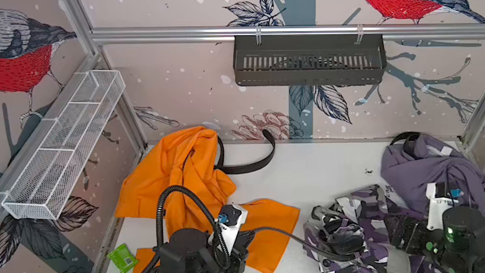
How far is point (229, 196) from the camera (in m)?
1.070
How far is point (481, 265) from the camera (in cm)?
51.7
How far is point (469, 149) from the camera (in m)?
1.273
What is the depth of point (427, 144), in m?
1.180
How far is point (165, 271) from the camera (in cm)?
53.8
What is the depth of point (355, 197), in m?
0.988
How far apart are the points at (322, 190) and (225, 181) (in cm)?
30.8
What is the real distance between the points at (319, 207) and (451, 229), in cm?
41.2
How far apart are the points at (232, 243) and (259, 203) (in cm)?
41.9
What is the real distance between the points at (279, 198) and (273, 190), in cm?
3.8
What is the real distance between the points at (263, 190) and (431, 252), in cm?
58.9
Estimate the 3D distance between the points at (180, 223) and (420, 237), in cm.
61.1
